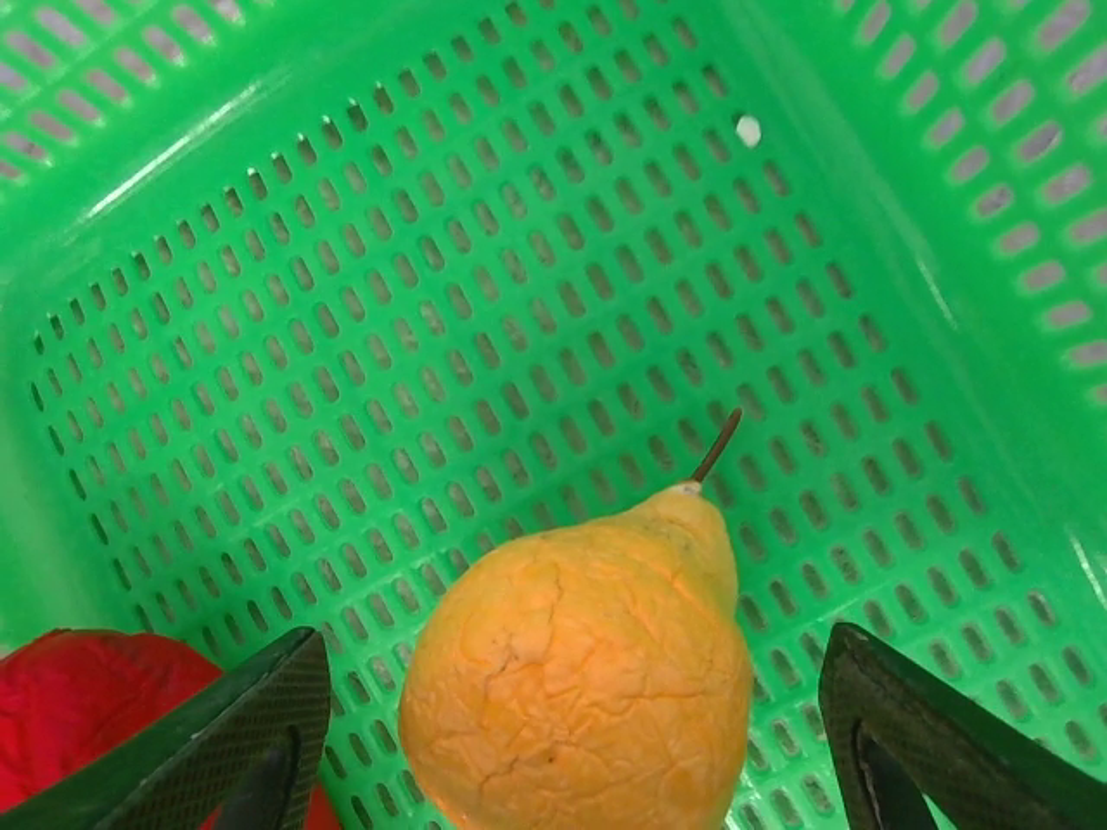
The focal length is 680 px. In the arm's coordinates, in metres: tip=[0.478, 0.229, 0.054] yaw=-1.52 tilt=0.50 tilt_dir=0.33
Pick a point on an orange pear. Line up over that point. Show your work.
Orange pear: pixel (588, 666)
Where the gripper would land: (574, 663)
Error right in the image ~ 0.003 m
Error up in the image ~ 0.005 m
Image right, in the arm's axes = (cos(yaw), sin(yaw)) = (cos(-1.52), sin(-1.52)) = (0.051, -0.999)
Image up, in the arm's axes = (-sin(yaw), cos(yaw)) = (0.999, 0.051)
Move = error right * image right + error up * image up = 0.003 * (0.051, -0.999) + 0.005 * (0.999, 0.051) = (0.005, -0.003) m
New position = tip + move = (0.478, 0.229) + (0.005, -0.003) = (0.483, 0.226) m
Distance to move = sqrt(0.005**2 + (-0.003)**2) = 0.006 m
Lined up before moving (within 0.02 m)? 0.006 < 0.02, so yes
